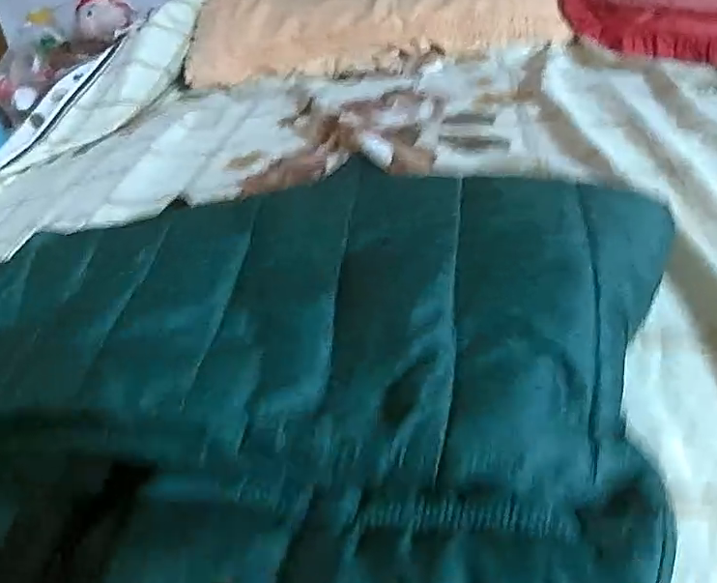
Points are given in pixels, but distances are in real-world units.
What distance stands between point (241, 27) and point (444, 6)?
1.151 feet

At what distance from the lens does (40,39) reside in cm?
112.6

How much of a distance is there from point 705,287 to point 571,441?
0.159 metres

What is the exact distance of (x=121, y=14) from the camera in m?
1.200

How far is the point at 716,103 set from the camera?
0.492m

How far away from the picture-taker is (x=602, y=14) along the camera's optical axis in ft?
2.668

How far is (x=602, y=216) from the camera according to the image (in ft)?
0.803

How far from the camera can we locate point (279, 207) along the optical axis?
290 mm

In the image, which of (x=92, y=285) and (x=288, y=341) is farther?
(x=92, y=285)

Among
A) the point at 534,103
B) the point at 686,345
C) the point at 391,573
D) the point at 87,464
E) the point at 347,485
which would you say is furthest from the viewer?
the point at 534,103

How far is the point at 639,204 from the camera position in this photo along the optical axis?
0.840ft

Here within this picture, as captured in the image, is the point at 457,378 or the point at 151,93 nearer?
the point at 457,378

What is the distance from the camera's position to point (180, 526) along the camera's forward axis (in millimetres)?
205

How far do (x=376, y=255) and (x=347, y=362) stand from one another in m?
0.055

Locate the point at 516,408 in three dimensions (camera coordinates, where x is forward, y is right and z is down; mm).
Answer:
(183, 50, 37)

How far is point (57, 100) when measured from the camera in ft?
3.286

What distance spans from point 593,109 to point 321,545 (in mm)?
458

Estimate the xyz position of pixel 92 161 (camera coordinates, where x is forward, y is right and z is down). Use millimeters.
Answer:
(720, -346, -186)

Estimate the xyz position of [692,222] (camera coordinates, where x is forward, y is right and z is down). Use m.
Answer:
(0.332, 0.204, -0.053)

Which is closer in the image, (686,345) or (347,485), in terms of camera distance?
(347,485)

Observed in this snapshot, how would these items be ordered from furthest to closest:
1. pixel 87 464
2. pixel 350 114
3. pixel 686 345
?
1. pixel 350 114
2. pixel 686 345
3. pixel 87 464

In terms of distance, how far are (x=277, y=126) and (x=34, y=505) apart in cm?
47.1

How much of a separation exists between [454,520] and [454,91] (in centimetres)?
51.2
